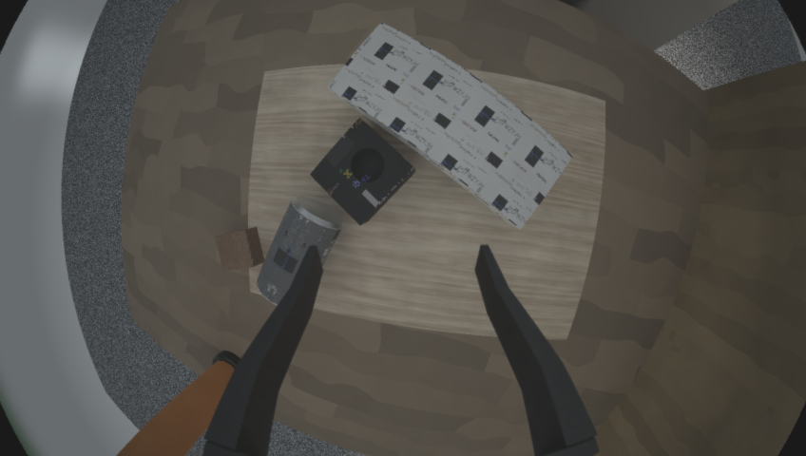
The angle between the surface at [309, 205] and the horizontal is 90°.
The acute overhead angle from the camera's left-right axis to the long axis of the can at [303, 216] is 58°.
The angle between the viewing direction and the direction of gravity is 11°.
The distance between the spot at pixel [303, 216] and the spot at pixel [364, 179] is 0.078 m.
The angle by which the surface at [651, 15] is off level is 90°.
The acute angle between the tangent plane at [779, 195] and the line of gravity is 0°.
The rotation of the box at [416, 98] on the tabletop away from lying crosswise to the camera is 37°.
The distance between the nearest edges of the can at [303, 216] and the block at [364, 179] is 0.014 m.
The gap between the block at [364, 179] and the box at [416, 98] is 0.007 m.
